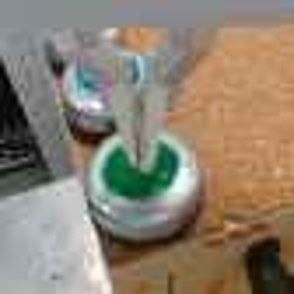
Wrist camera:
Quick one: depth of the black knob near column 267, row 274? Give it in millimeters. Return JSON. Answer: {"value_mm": 271}
